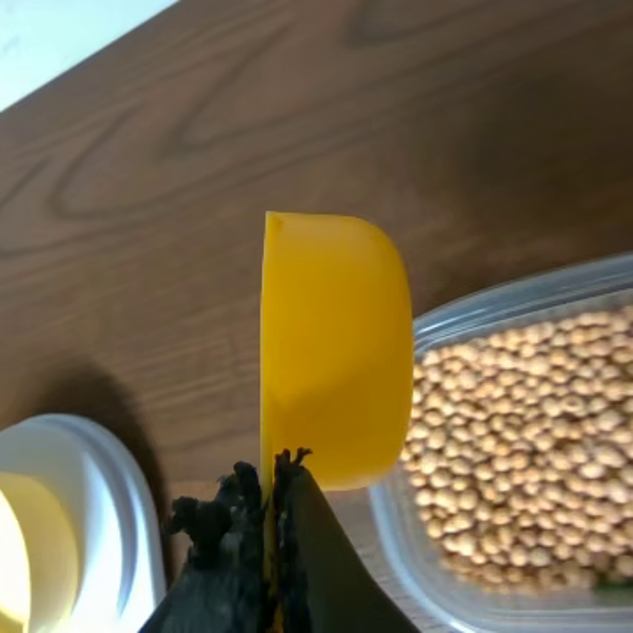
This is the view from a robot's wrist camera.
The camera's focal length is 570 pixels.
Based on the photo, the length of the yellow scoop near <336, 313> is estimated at 5.9 centimetres.
